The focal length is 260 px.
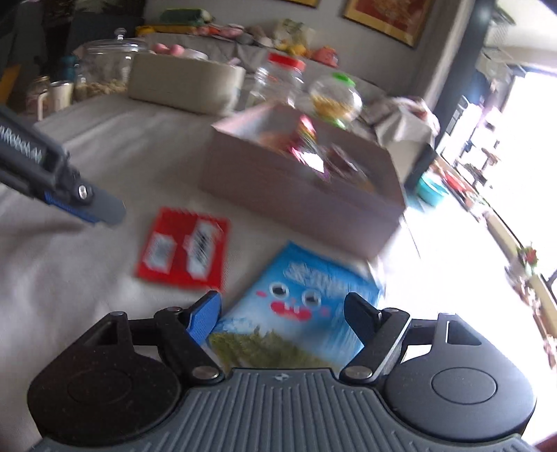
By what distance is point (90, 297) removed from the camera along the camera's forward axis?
0.130 meters

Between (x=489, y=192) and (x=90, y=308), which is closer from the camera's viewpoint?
(x=90, y=308)

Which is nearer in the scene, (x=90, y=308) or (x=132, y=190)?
(x=90, y=308)

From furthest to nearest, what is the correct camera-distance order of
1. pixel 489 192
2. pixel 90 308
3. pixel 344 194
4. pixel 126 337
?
pixel 489 192 > pixel 344 194 > pixel 90 308 > pixel 126 337

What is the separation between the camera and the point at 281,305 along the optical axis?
17.1 cm

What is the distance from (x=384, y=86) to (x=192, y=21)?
175.3 centimetres

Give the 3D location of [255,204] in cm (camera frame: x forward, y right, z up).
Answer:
(25.0, -2.6, 3.1)

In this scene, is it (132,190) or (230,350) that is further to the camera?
(132,190)

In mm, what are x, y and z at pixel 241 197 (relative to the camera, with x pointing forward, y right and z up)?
(249, -40, 38)

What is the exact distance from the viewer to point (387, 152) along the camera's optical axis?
0.354 m

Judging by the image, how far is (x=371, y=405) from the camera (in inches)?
1.78

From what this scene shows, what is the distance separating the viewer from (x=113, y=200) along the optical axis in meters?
0.139

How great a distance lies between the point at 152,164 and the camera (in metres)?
0.263

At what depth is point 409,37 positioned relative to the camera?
1543 mm

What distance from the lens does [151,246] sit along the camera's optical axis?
179 millimetres

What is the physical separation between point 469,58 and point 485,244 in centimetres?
170.4

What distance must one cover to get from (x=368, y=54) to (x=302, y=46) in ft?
1.871

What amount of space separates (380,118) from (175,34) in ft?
6.157

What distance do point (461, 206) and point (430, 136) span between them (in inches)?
69.95

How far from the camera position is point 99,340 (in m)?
0.066

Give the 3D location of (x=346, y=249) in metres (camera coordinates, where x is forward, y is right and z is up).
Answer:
(0.249, 0.063, -0.012)

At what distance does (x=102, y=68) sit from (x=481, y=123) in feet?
11.071

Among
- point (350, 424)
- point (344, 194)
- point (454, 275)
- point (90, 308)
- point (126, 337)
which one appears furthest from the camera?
point (454, 275)
